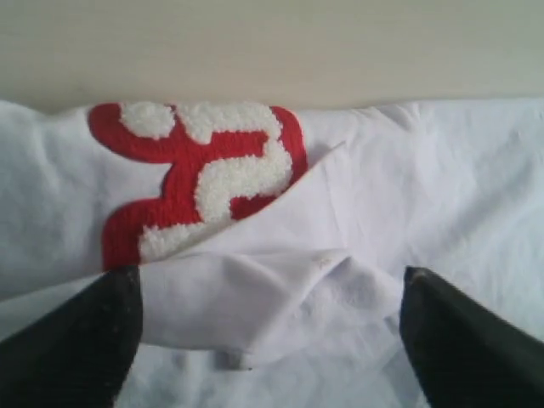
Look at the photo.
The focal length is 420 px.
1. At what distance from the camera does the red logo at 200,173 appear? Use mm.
That's 158 mm.
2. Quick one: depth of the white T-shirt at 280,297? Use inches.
Somewhere near 6.4 in.
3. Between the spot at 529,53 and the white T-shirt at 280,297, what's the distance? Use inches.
They're about 13.1 in apart.
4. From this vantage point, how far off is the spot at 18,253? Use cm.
I'd say 13.7 cm.
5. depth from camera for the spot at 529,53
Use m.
Close to 0.361 m.
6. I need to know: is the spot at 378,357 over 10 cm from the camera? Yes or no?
Yes
